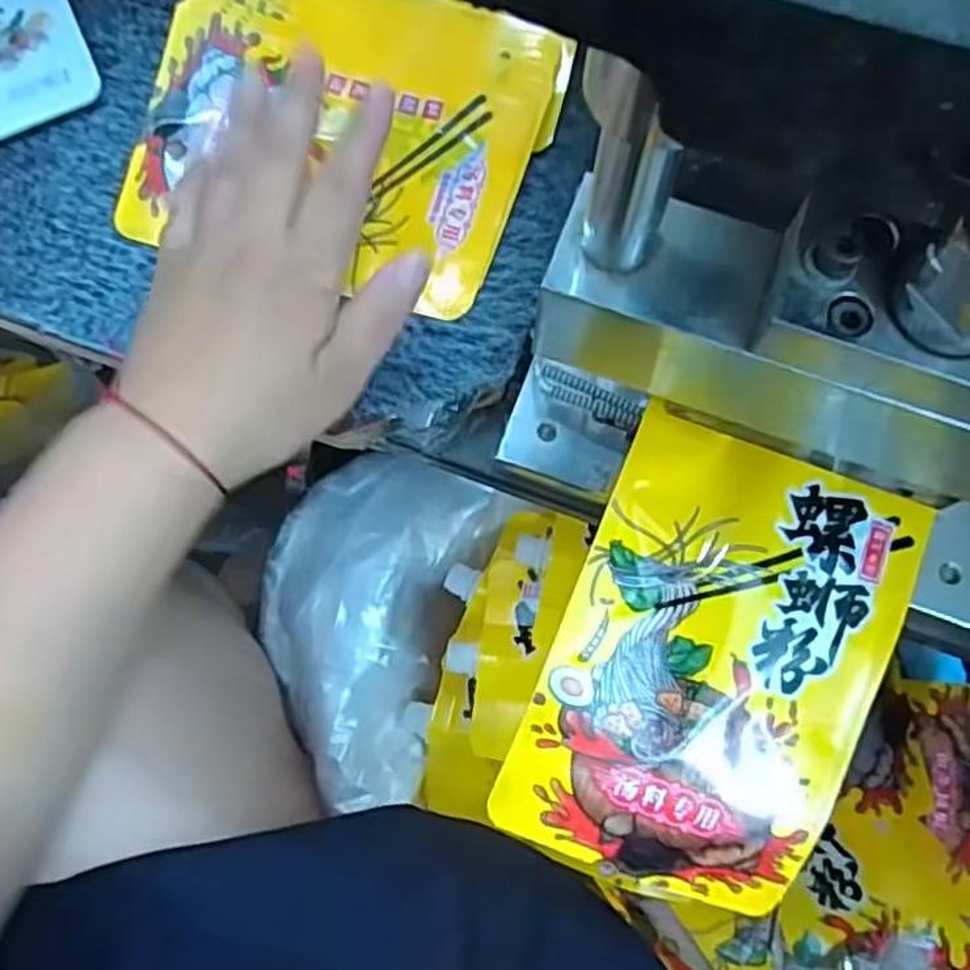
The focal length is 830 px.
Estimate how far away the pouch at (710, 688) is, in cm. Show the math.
Edges: (799, 459), (625, 888)
Physical size: about 17.0 cm
Size in the image = sqrt((799 - 625)^2 + (888 - 459)^2) = 463 px
Depth = focal length * physical size / size in the image = 830 * 17.0 / 463 = 30.5 cm
